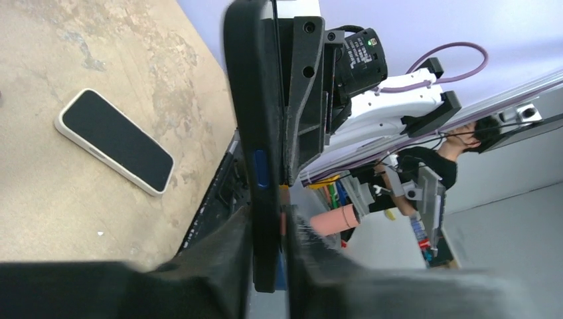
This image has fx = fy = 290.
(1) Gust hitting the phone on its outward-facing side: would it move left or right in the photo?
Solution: Right.
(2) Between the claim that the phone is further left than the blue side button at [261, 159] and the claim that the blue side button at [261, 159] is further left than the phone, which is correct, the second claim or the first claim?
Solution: The first claim.
